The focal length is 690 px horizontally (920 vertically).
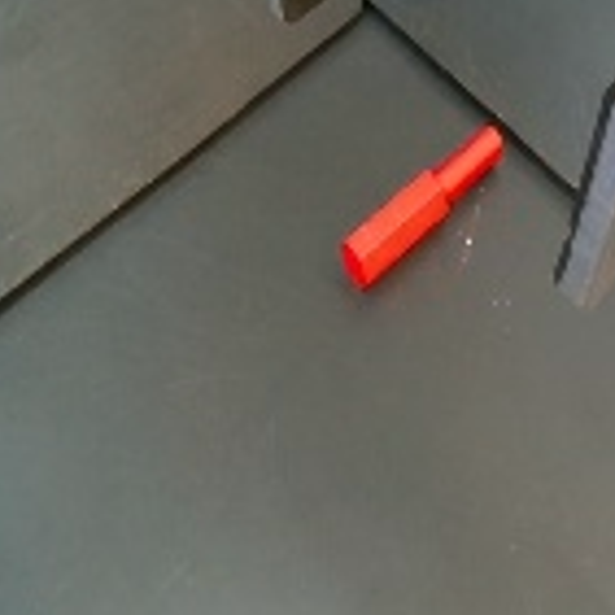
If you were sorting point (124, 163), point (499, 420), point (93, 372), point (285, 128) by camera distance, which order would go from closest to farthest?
point (499, 420) → point (93, 372) → point (124, 163) → point (285, 128)

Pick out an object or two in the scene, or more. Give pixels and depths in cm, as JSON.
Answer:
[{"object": "peg", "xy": [420, 211], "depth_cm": 34.0}]

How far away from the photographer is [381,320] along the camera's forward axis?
0.337 m

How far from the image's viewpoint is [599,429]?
0.302 metres

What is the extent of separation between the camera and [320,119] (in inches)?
15.69

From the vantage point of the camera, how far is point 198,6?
381 millimetres

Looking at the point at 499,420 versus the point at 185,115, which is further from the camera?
the point at 185,115

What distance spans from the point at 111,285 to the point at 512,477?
0.210 meters

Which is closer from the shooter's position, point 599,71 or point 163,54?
point 599,71

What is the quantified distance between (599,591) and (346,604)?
0.340 ft

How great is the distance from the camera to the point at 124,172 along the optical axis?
374 mm

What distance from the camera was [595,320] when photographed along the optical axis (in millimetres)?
325

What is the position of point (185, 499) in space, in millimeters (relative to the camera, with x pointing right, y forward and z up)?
(-52, 309, -62)

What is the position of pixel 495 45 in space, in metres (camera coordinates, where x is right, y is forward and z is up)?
(0.108, 0.377, 0.113)

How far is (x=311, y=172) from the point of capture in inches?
15.04

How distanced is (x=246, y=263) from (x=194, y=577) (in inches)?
4.73

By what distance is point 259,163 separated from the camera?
0.388 metres

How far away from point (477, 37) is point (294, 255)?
0.145 m
